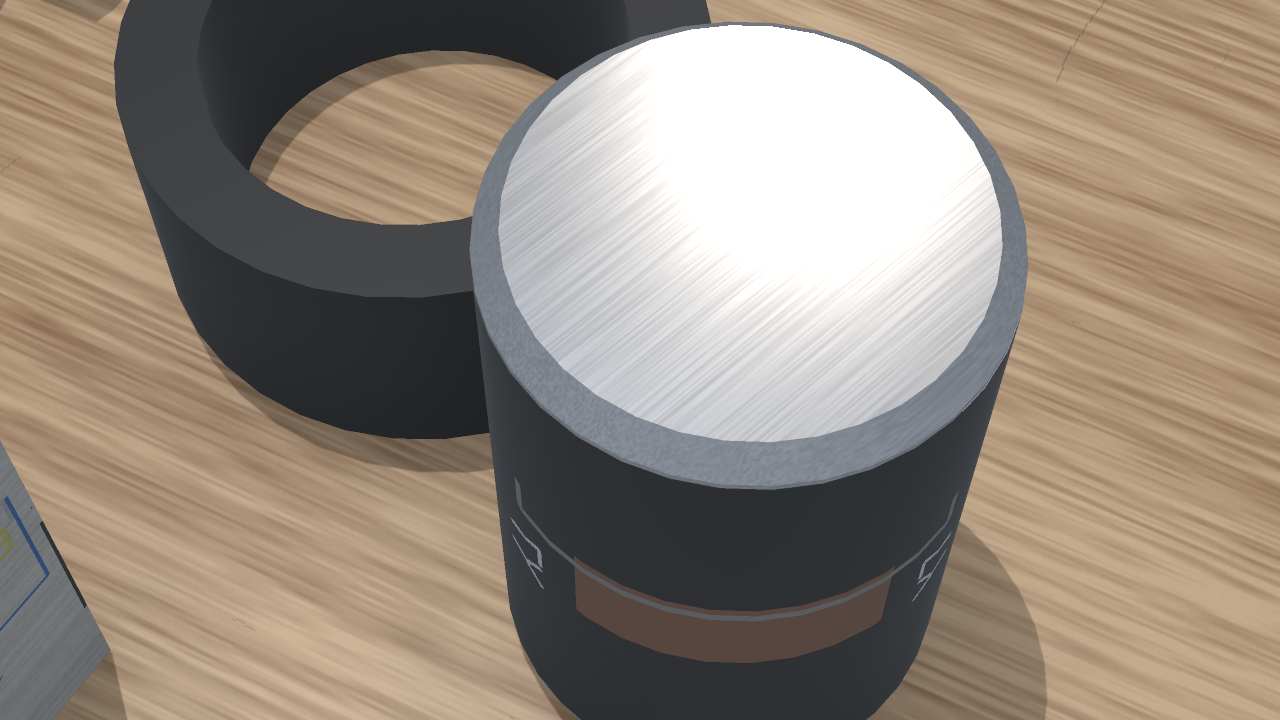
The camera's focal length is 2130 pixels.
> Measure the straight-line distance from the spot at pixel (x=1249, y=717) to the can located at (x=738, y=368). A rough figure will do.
6 inches.
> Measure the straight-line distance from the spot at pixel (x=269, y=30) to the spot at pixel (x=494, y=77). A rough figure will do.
2 inches.
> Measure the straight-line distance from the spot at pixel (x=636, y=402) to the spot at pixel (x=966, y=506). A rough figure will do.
5 inches.
